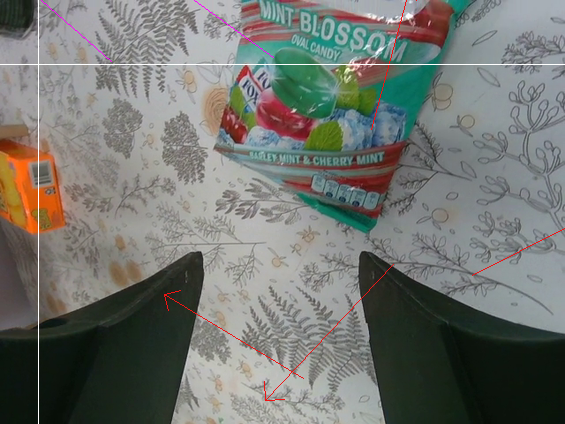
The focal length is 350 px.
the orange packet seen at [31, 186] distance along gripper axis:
229 millimetres.
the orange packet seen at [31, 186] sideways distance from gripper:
Left: 321 millimetres.
